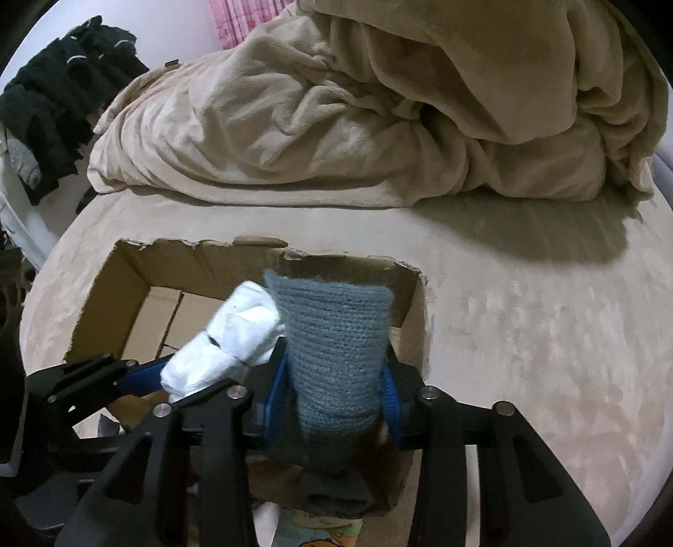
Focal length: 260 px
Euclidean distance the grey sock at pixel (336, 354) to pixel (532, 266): 8.3 in
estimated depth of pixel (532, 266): 7.5 in
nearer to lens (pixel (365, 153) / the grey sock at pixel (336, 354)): The grey sock at pixel (336, 354)
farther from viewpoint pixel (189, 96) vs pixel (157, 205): Pixel (157, 205)
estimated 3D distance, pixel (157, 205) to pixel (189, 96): 7.4 in
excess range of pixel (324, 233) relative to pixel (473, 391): 4.2 in
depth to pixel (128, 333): 7.5 in
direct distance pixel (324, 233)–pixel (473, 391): 7.5 in
